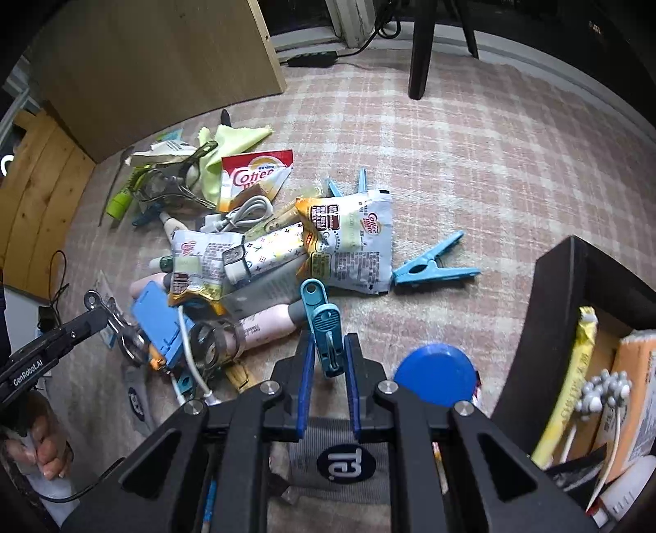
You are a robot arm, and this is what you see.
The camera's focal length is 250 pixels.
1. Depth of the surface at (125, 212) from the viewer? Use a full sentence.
Along the camera's viewing axis, the surface at (125, 212) is 0.251 m out.
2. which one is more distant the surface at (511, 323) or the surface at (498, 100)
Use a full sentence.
Comparing the surface at (498, 100) and the surface at (511, 323), the more distant object is the surface at (498, 100).
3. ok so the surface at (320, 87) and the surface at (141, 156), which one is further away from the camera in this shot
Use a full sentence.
Out of the surface at (320, 87) and the surface at (141, 156), the one further from the camera is the surface at (320, 87).
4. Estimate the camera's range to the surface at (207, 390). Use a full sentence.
The camera is separated from the surface at (207, 390) by 0.132 m.
